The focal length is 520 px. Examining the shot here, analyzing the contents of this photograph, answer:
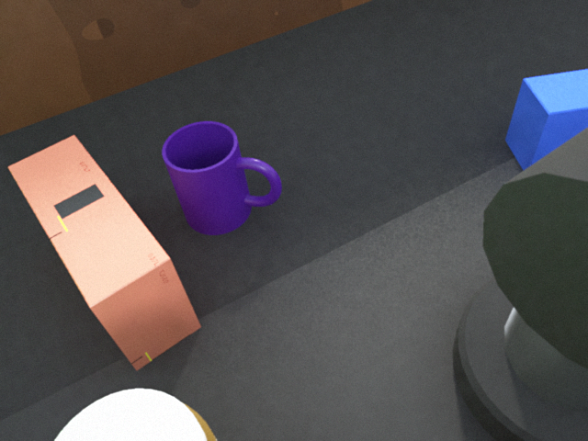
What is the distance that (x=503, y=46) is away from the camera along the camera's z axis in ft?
2.12

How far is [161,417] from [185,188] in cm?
23.3

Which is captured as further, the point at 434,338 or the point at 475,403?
the point at 434,338

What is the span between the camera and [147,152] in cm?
57.3

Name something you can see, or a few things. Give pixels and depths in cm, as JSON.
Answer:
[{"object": "box", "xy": [107, 251], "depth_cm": 35.9}, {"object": "mug", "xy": [219, 185], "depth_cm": 44.1}]

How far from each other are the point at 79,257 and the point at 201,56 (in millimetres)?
399

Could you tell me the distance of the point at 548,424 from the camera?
12.55 inches

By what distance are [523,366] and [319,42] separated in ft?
1.64

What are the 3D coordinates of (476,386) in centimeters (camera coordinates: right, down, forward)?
(12.0, 10.9, 34.0)

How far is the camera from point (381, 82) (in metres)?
0.62

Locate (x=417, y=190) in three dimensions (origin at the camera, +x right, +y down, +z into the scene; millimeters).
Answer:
(120, -29, 501)

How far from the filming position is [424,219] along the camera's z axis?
47.7 cm

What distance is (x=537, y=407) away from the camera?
0.33 metres

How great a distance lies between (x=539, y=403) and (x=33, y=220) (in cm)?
47.3

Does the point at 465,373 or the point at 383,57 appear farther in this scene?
the point at 383,57

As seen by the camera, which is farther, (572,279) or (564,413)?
(564,413)

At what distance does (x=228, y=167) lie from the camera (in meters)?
0.44

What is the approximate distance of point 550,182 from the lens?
0.21 metres
